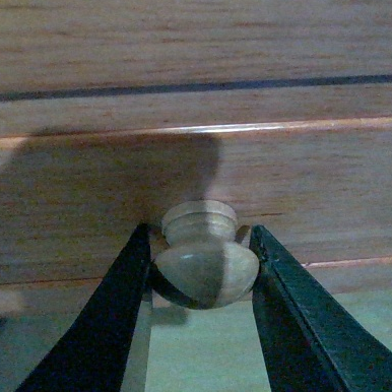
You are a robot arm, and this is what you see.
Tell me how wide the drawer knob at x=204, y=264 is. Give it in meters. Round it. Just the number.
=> 0.02
